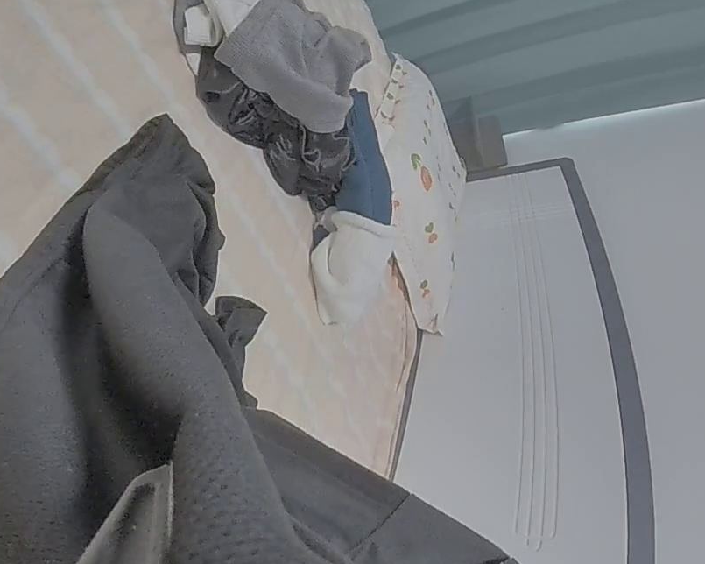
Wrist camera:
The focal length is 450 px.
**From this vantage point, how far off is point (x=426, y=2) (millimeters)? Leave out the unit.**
1469

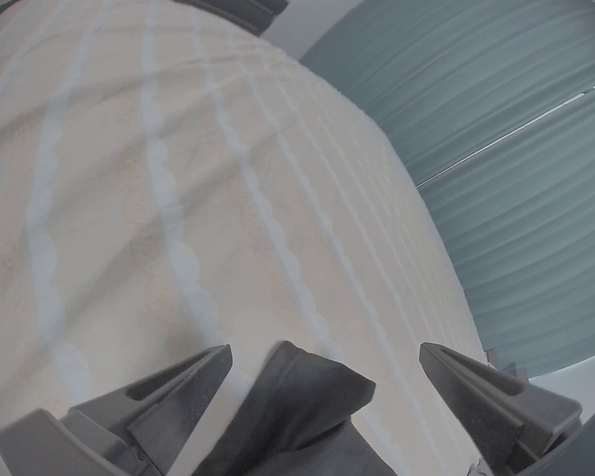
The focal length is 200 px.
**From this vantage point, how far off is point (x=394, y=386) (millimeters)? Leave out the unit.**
181

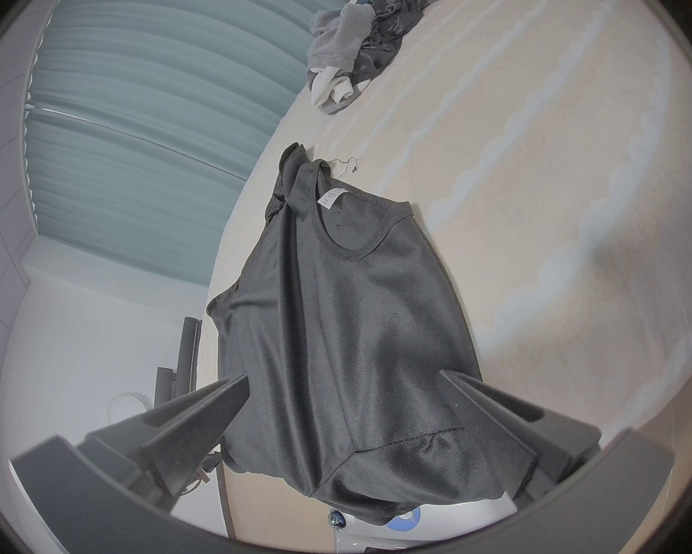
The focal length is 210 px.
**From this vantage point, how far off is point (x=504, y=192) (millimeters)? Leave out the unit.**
96

